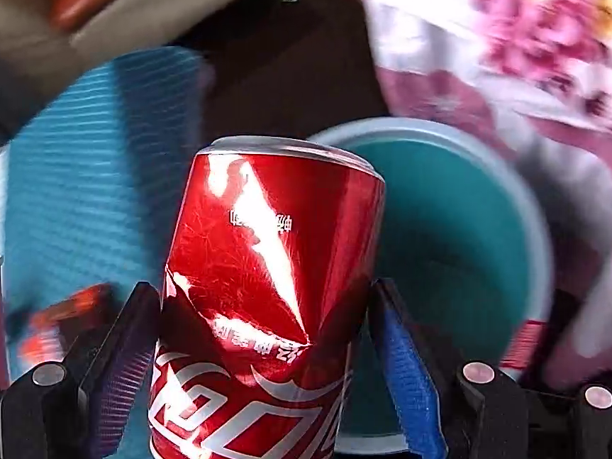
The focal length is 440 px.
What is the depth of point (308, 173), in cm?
10.5
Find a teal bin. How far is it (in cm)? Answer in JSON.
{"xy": [466, 242], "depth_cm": 37.3}
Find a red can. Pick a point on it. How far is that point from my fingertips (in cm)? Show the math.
Where the fingertips would meet: pixel (268, 300), depth ≈ 12.9 cm
Red can: pixel (269, 265), depth ≈ 10.2 cm
Ahead = object depth - fingertip depth = 10.2 - 12.9 = -2.7 cm
Right of the fingertips ≈ 0.0 cm
Down from the fingertips ≈ -1.6 cm
Straight-line distance = sqrt(ahead^2 + right^2 + down^2) = sqrt((-2.7)^2 + 0.0^2 + (-1.6)^2) = 3.1 cm
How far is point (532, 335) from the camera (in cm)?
19.9
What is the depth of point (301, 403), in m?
0.097
